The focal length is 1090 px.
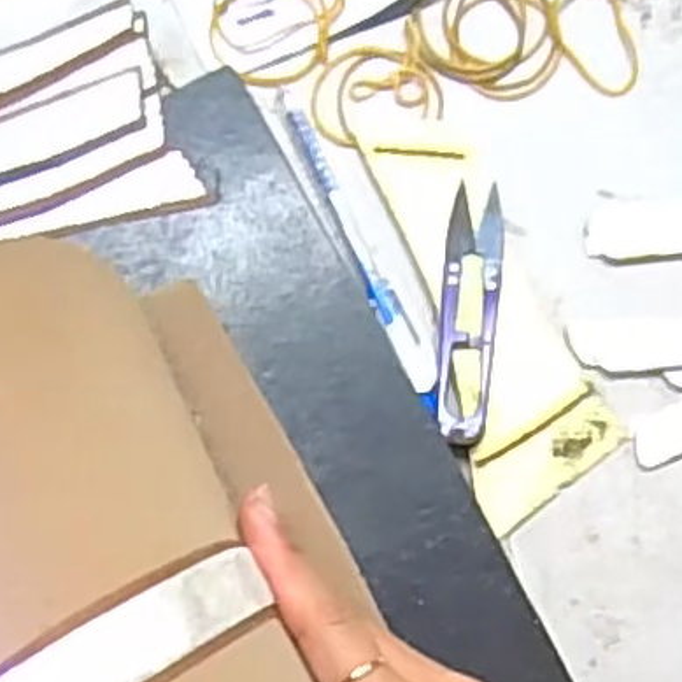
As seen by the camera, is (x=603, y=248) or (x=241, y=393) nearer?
(x=241, y=393)

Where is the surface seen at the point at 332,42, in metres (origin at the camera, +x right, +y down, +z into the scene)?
(-0.003, -0.115, 0.436)

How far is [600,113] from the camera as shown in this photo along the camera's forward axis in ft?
1.434

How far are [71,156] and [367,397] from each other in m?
0.136

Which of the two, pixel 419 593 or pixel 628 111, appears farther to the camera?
pixel 628 111

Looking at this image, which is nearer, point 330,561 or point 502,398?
point 330,561

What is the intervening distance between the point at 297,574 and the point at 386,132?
0.623 ft

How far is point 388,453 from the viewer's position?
0.387m

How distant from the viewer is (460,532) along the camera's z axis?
382 mm

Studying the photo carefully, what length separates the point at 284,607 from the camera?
0.310 m

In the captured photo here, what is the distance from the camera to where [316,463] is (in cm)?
38.5

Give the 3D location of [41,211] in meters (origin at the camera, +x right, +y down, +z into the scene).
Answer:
(-0.106, -0.045, 0.393)

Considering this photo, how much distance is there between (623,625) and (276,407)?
0.500 ft

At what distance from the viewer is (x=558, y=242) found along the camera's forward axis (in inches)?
16.69

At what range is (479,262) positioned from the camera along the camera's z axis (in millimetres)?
416

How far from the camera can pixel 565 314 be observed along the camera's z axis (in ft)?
1.374

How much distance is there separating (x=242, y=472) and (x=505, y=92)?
183mm

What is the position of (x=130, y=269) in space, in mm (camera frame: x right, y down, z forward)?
(-76, -26, 400)

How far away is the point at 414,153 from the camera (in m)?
0.428

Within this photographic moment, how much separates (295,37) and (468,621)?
0.232 m

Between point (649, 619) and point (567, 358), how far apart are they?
0.103 m
